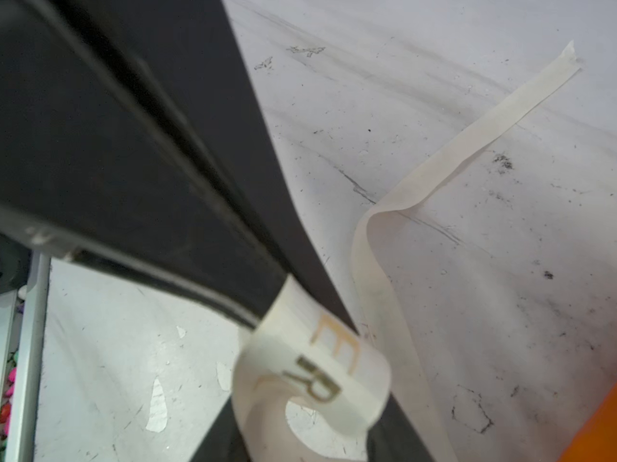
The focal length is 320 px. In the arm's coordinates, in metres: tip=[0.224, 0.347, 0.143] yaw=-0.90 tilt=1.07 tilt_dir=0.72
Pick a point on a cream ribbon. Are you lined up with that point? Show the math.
Cream ribbon: pixel (474, 135)
Spot straight below the gripper: (302, 398)
Error right in the image ~ 0.152 m
Error up in the image ~ 0.216 m
Image right, in the arm's axes = (cos(yaw), sin(yaw)) = (cos(-0.90), sin(-0.90)) = (0.622, -0.783)
Image up, in the arm's axes = (-sin(yaw), cos(yaw)) = (0.783, 0.622)
Move = error right * image right + error up * image up = 0.152 * (0.622, -0.783) + 0.216 * (0.783, 0.622) = (0.264, 0.015) m
Goal = tip + move = (0.224, 0.347) + (0.264, 0.015) = (0.488, 0.362) m
Distance to move = sqrt(0.264**2 + 0.015**2) = 0.264 m
Lined up (within 0.02 m)? 0.264 >= 0.02, so no
